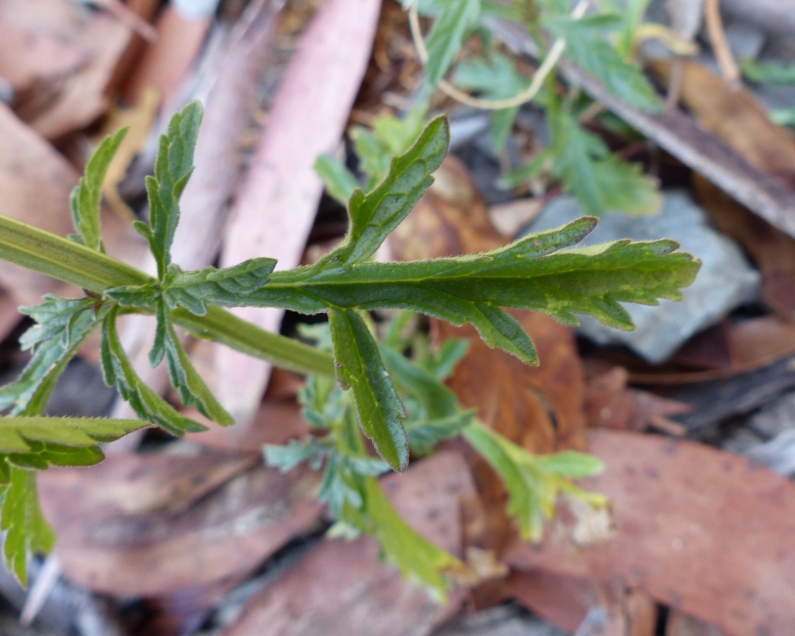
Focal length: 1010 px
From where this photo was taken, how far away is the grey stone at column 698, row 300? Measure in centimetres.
18.9 cm
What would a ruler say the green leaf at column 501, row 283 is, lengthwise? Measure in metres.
0.051 m
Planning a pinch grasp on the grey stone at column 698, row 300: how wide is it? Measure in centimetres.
3.0 cm
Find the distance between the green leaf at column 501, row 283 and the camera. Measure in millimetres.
117 mm
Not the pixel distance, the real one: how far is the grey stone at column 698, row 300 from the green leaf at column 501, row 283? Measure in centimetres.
8.5 cm
